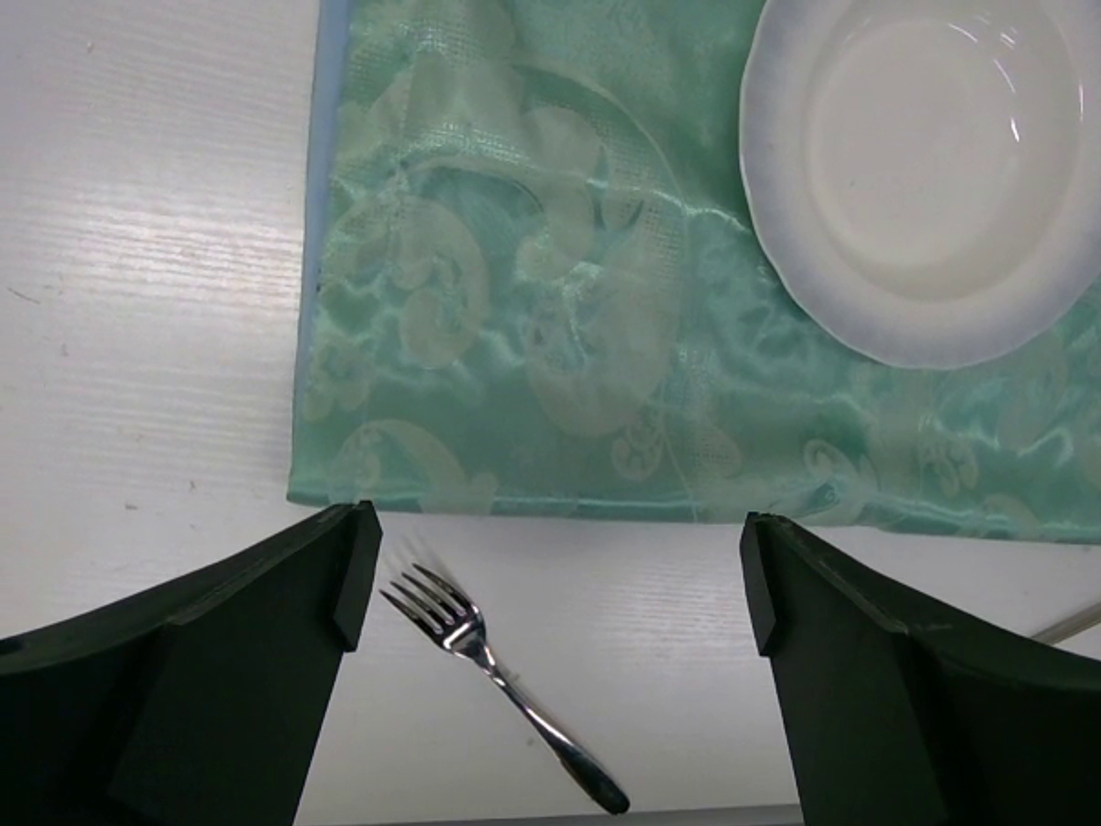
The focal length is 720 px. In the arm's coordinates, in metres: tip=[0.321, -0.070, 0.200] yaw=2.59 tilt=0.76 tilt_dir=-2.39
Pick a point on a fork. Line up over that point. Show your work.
Fork: at (435, 603)
Spot straight below the gripper: (474, 419)
Error right in the image ≈ -0.019 m
Error up in the image ≈ -0.090 m
Image right, in the arm's axes = (cos(yaw), sin(yaw)) = (cos(2.59), sin(2.59)) = (-0.852, 0.524)
Image up, in the arm's axes = (-sin(yaw), cos(yaw)) = (-0.524, -0.852)
Move = error right * image right + error up * image up = -0.019 * (-0.852, 0.524) + (-0.090) * (-0.524, -0.852) = (0.063, 0.067) m
Target = tip + move = (0.321, -0.070) + (0.063, 0.067) = (0.384, -0.003) m
Distance to move = sqrt(0.063^2 + 0.067^2) = 0.092 m
Lined up before moving (within 0.02 m)? 0.092 >= 0.02, so no
